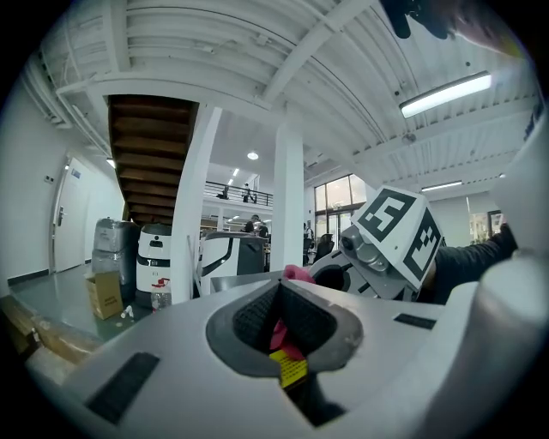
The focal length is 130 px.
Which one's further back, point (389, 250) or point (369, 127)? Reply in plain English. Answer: My answer is point (369, 127).
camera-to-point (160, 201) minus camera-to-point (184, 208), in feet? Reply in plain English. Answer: 3.3 feet more distance.
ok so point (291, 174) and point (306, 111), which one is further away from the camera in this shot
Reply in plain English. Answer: Point (306, 111) is farther.
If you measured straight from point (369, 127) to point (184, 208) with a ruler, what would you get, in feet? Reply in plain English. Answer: That's roughly 8.3 feet.
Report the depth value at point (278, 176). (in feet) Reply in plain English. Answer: Its depth is about 4.3 feet.
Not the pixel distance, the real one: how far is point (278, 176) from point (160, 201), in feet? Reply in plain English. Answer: roughly 7.4 feet
